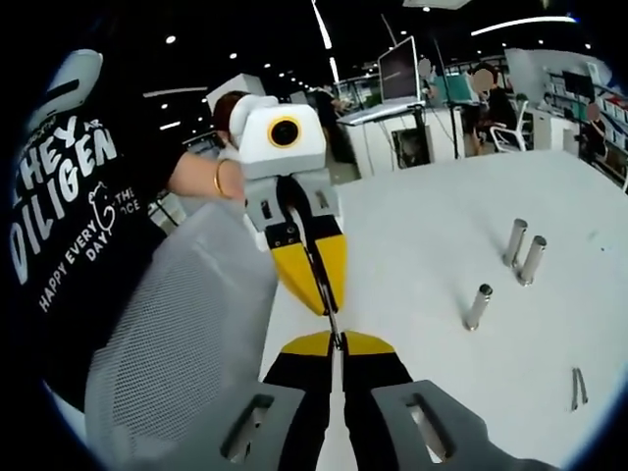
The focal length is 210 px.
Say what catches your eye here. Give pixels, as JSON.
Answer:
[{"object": "grey mesh chair", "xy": [185, 333]}]

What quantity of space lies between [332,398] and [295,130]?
0.242m

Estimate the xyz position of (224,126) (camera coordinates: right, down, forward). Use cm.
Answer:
(-32.8, -36.4, 53.9)

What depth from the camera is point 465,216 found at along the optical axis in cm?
30.2

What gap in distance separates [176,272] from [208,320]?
7.8 cm

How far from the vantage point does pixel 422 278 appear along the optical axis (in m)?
0.241

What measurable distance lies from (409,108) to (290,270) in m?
0.623

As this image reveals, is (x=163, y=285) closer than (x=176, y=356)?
No

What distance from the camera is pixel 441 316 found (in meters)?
0.191

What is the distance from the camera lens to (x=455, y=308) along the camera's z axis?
19.0 cm

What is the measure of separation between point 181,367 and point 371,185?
0.527 meters

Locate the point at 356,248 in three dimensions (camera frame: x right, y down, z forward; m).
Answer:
(0.048, 0.015, 0.329)

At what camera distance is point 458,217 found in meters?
0.307

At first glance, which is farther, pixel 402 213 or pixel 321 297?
pixel 402 213

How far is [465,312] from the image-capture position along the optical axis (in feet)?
0.593

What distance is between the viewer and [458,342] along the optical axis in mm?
158

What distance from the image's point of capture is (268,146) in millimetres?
152

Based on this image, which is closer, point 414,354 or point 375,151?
point 414,354
